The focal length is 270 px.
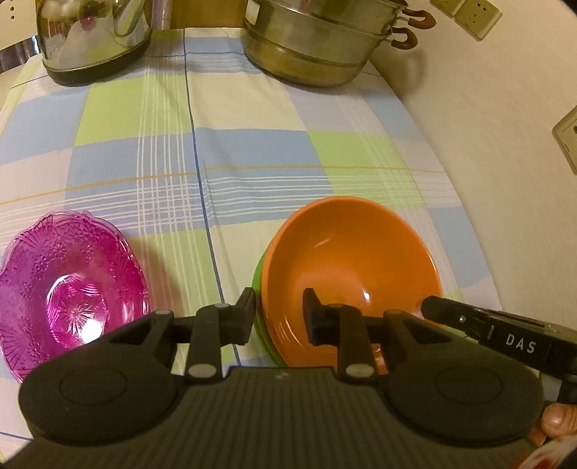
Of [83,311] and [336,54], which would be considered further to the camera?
[336,54]

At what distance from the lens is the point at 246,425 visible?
1.63 inches

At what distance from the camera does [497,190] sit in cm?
36.8

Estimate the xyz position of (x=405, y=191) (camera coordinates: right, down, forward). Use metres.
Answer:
(0.207, -0.060, 0.408)

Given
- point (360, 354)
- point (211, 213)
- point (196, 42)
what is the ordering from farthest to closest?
point (196, 42)
point (211, 213)
point (360, 354)

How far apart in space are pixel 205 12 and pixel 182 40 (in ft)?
0.318

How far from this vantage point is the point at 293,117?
406 millimetres

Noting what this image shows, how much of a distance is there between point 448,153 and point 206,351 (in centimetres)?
57.2

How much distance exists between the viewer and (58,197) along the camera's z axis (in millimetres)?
247

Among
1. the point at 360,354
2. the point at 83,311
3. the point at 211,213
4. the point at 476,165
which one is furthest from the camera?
the point at 476,165

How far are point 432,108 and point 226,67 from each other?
1.427ft

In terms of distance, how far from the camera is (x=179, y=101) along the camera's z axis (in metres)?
0.361

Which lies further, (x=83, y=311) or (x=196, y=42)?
(x=196, y=42)

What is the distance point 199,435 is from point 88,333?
0.820 feet

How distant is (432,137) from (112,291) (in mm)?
620

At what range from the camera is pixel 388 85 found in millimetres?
558

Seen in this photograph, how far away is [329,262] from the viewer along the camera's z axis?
8.71 inches

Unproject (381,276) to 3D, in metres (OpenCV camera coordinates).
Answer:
(0.087, 0.043, 0.218)

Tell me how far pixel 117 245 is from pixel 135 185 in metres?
0.109

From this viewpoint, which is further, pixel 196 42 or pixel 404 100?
pixel 404 100

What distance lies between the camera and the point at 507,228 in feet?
1.165

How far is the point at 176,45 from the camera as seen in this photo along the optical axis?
427 mm

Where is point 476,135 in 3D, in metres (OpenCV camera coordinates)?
(0.375, -0.176, 0.389)
